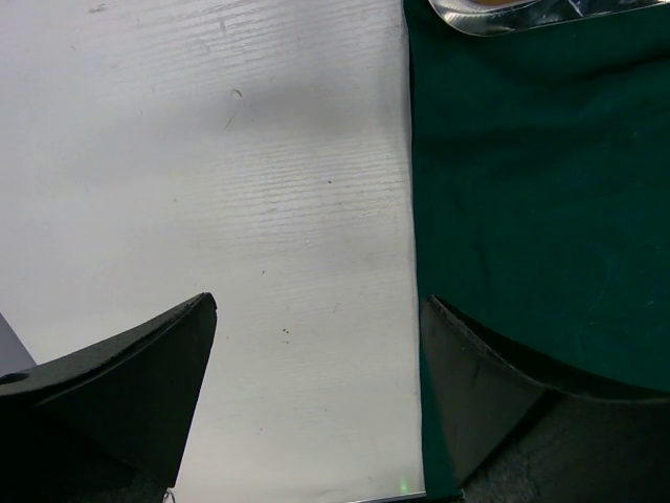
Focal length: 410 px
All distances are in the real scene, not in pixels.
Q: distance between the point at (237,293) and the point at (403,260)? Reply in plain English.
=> The point at (237,293) and the point at (403,260) are 11.3 centimeters apart.
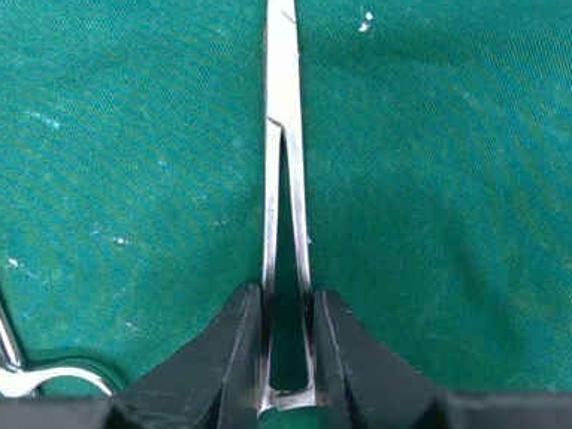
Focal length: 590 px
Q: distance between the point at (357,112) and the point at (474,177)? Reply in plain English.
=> The point at (357,112) and the point at (474,177) are 3.4 centimeters apart.
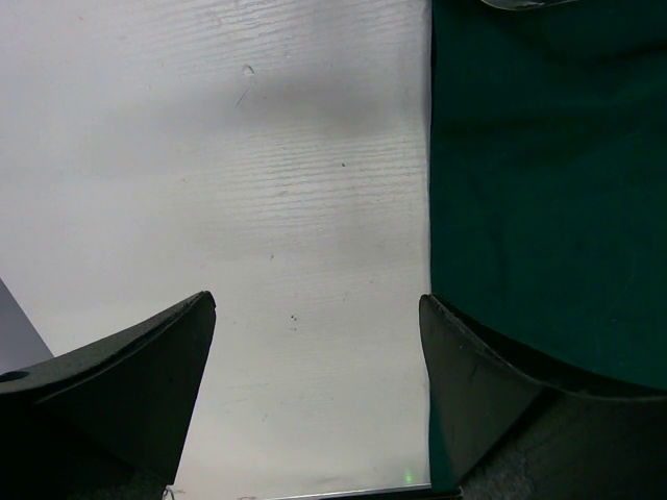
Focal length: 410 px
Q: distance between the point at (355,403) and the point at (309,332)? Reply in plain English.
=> The point at (355,403) and the point at (309,332) are 8.6 centimeters apart.
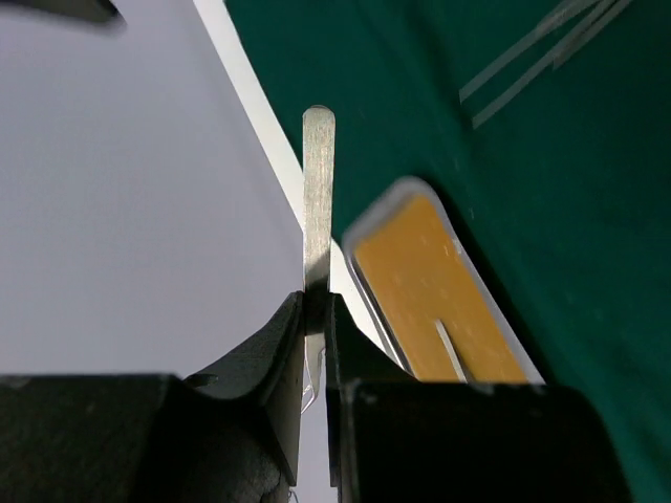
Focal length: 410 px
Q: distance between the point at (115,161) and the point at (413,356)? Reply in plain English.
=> The point at (115,161) and the point at (413,356) are 45.4 centimeters apart.
